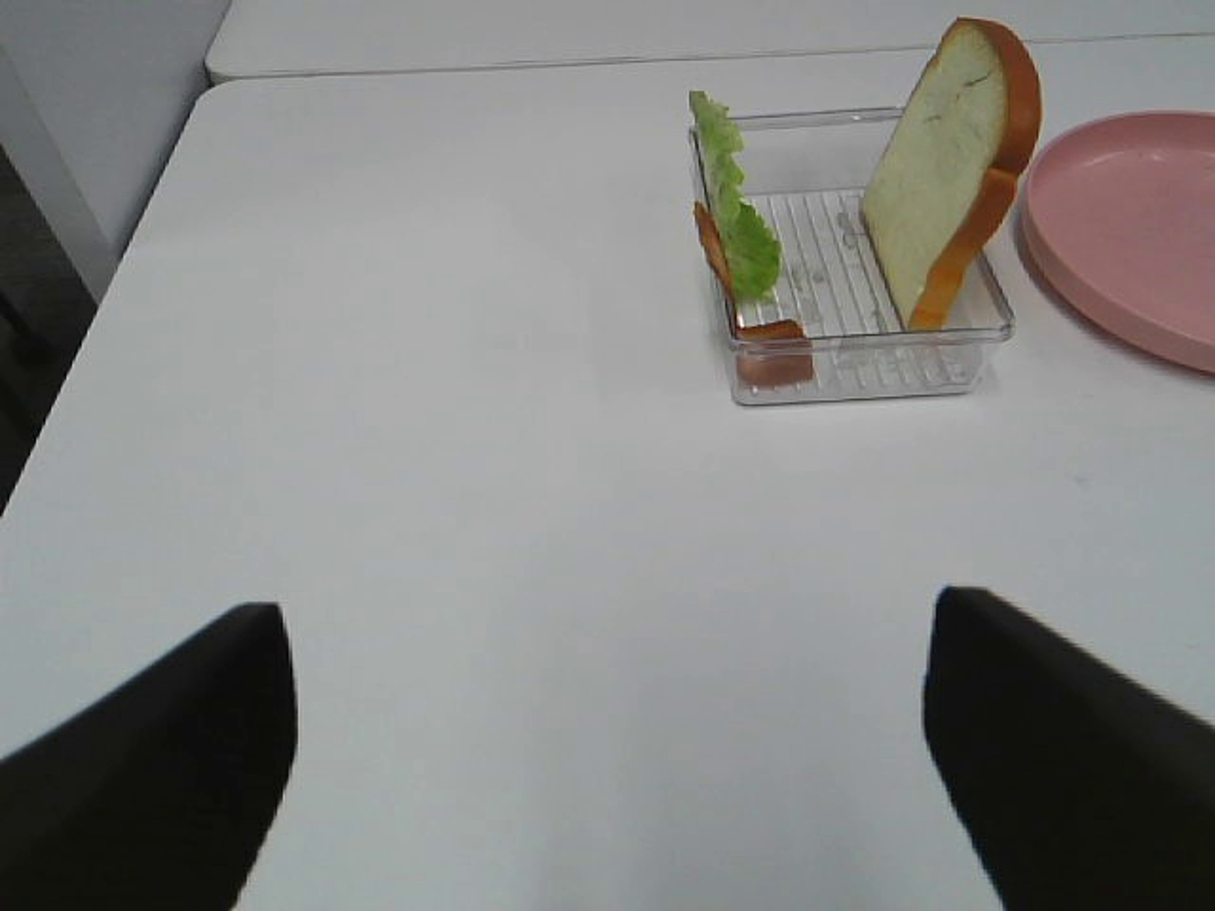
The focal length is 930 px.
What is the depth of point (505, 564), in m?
0.413
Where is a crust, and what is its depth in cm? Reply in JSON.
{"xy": [997, 190], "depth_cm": 43.4}
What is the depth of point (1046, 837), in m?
0.094
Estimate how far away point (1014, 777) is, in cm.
10.0
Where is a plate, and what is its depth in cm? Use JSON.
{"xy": [1121, 194], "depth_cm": 56.5}
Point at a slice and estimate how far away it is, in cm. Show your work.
Pixel: (942, 188)
Edges: (891, 295), (1015, 36)
Size in pixels = sqrt((1015 - 891)^2 + (295 - 36)^2) = 287 px
Real size ≈ 13.7 cm
Distance = focal length * real size / size in pixels = 930 * 13.7 / 287 = 44.4 cm
